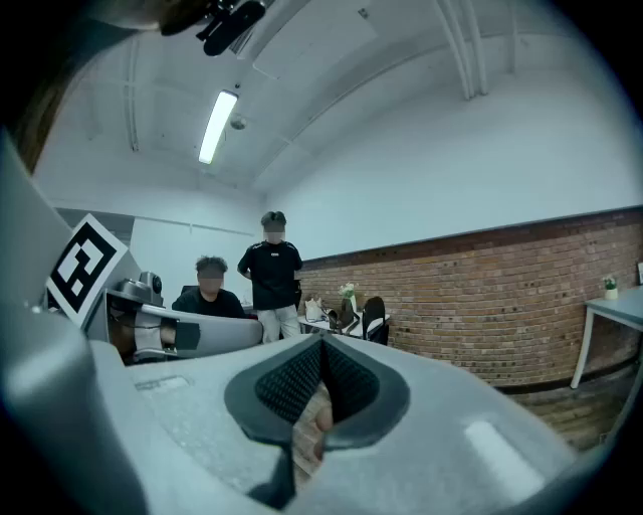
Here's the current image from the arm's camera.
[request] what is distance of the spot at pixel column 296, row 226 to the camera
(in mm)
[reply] Around 2315 mm
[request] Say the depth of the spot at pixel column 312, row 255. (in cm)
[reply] Around 202.1 cm
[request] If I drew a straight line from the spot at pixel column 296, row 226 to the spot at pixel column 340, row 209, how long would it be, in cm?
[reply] Around 83.8 cm
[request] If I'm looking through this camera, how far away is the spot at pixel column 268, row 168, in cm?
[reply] Around 240.8 cm
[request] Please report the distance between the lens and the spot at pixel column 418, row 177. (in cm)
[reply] Around 116.9 cm
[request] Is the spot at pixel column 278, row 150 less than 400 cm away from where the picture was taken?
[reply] Yes
